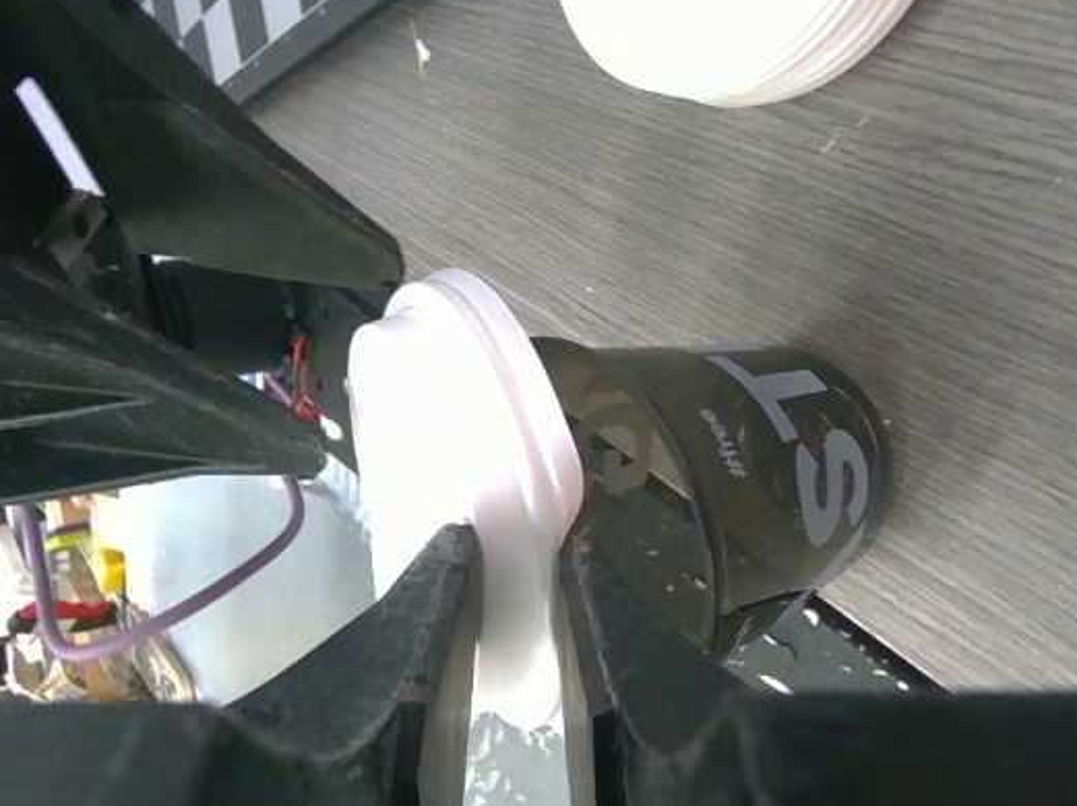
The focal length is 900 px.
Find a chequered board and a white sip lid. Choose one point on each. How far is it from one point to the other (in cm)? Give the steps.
Chequered board: pixel (257, 1), depth ≈ 41.1 cm
White sip lid: pixel (457, 416), depth ≈ 14.4 cm
Difference in the image plane ≈ 23.3 cm
Depth difference = 41.1 - 14.4 = 26.7 cm
Straight-line distance = √(difference in the image plane² + depth difference²) = √(23.3² + 26.7²) = 35.4 cm
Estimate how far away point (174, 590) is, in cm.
78.6
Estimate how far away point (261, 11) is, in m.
0.410
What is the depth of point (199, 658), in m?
0.762
